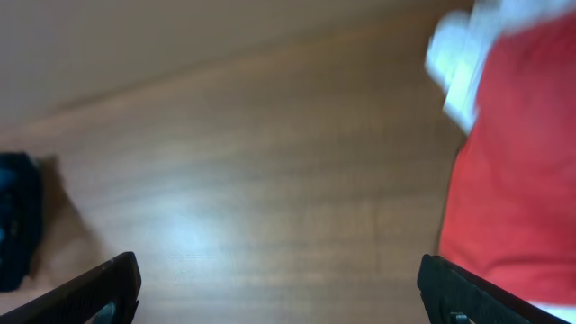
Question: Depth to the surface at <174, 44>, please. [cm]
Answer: I'd say 47.5 centimetres.

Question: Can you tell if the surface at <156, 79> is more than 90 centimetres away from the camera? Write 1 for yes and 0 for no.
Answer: 0

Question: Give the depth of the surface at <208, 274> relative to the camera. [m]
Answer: 0.437 metres or so.

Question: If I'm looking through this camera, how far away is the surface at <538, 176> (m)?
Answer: I'd say 0.330 metres.

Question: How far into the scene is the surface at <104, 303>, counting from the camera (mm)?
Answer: Somewhere near 76 millimetres.

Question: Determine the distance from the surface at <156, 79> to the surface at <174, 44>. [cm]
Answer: Around 11.9 centimetres.

